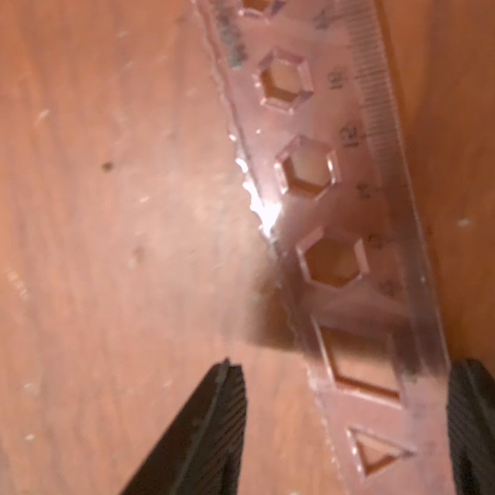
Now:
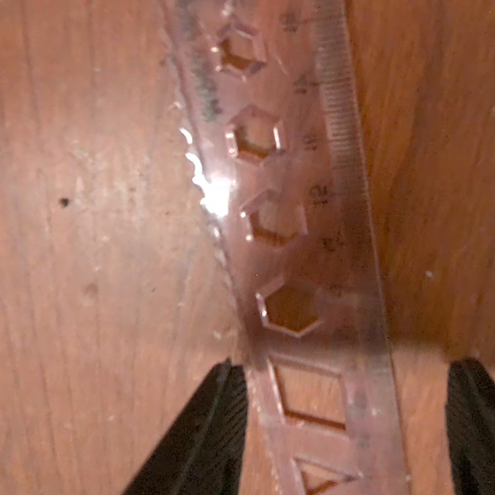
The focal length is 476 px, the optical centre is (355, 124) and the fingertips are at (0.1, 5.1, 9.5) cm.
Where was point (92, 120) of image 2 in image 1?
[123, 84]
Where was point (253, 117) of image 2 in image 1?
[278, 60]
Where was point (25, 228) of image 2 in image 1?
[77, 195]
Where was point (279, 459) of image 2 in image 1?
[334, 428]
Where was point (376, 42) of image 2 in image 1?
out of view
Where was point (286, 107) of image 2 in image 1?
[309, 45]
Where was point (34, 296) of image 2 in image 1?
[90, 262]
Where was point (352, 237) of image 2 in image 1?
[387, 181]
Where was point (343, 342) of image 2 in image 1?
[388, 299]
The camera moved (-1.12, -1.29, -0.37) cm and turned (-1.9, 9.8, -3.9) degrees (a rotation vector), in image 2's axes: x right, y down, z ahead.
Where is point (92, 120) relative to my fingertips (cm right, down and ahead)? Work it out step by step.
Same point in image 1: (123, 84)
Lens distortion: small
Corrected for the turn = (123, 84) rotated by (1.9, -9.8, 3.9) degrees = (15, 42)
Parallax in y = 42 - 120 = -78 px
Pixels from centre = 42 - 124 = -82 px
Depth = (focal length × move down - pixels from centre × move ahead) / parallax = (476 × (-1.29) - (-82) × (-0.37)) / (-78) = (-614.04 - 30.34) / (-78) = -644.38 / (-78) = 8.3 cm
Right of the camera = (x - centre x) × depth / focal length = (92 - 355) × 8.3 / 476 = -4.6 cm
Down from the camera = (y - centre y) × depth / focal length = (120 - 124) × 8.3 / 476 = -0.1 cm
Offset = (right, down, depth) - fingertips = (-4.6, -0.1, 8.3) - (0.1, 5.1, 9.5) = (-4.7, -5.2, -1.2) cm
Between the fingers? no
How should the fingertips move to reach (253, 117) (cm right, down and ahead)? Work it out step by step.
Same point in image 1: (278, 60)
Lens distortion: small
Corrected for the turn = (278, 60) rotated by (1.9, -9.8, 3.9) degrees = (196, 32)
Parallax in y = 32 - 117 = -85 px
Pixels from centre = 32 - 124 = -92 px
Depth = (focal length × move down - pixels from centre × move ahead) / parallax = (476 × (-1.29) - (-92) × (-0.37)) / (-85) = (-614.04 - 34.04) / (-85) = -648.08 / (-85) = 7.6 cm
Right of the camera = (x - centre x) × depth / focal length = (253 - 355) × 7.6 / 476 = -1.6 cm
Down from the camera = (y - centre y) × depth / focal length = (117 - 124) × 7.6 / 476 = -0.1 cm
Offset = (right, down, depth) - fingertips = (-1.6, -0.1, 7.6) - (0.1, 5.1, 9.5) = (-1.7, -5.2, -1.9) cm
Between the fingers? no
